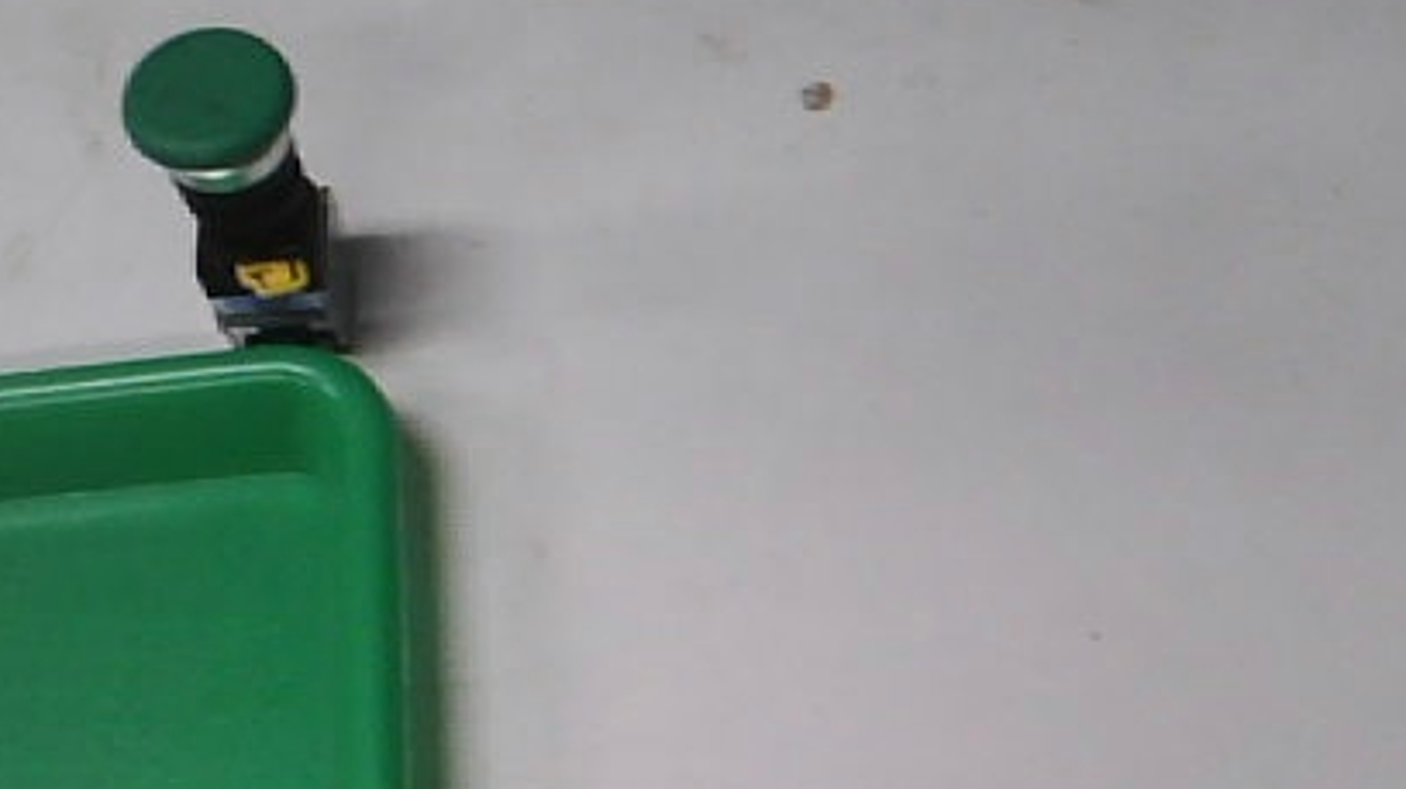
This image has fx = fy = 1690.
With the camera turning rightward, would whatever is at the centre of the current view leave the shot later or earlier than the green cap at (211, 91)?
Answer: later
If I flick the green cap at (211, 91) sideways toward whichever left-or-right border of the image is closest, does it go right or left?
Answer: left
